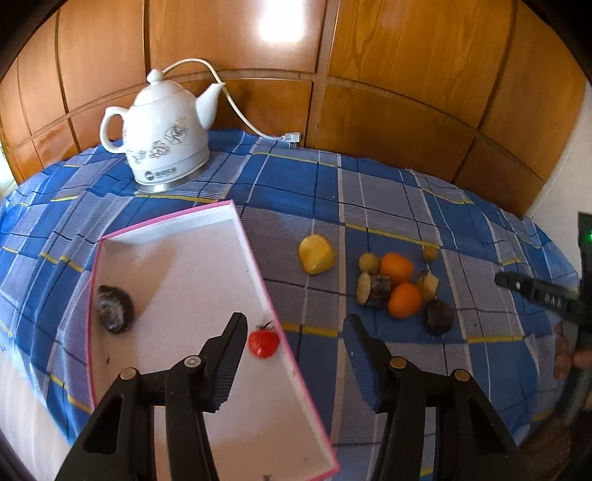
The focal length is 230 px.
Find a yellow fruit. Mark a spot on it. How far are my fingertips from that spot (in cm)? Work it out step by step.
Where the fingertips would meet: pixel (293, 317), depth ≈ 13.1 cm
Yellow fruit: pixel (316, 255), depth ≈ 24.4 cm
Ahead = object depth - fingertip depth = 24.4 - 13.1 = 11.3 cm
Right of the fingertips ≈ 2.5 cm
Down from the fingertips ≈ -3.8 cm
Straight-line distance = sqrt(ahead^2 + right^2 + down^2) = sqrt(11.3^2 + 2.5^2 + (-3.8)^2) = 12.2 cm
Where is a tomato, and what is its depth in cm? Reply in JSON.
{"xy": [263, 343], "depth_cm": 17.6}
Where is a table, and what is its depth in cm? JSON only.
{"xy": [370, 177], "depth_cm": 39.7}
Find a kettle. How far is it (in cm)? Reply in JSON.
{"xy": [162, 136], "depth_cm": 25.5}
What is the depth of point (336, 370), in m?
0.19
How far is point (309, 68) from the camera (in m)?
0.32
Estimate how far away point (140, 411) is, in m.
0.05
